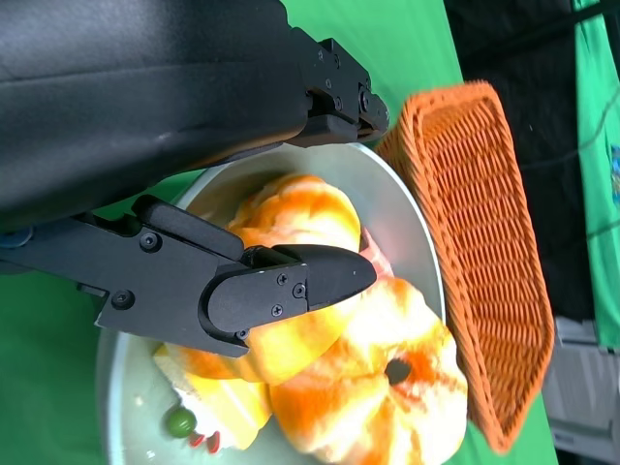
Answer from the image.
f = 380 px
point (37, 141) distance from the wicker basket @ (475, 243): 418 mm
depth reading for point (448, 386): 196 mm
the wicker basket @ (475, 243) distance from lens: 414 mm
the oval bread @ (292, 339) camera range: 144 mm
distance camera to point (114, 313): 89 mm
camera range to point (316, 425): 157 mm
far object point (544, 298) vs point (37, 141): point (544, 298)
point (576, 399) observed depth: 995 mm
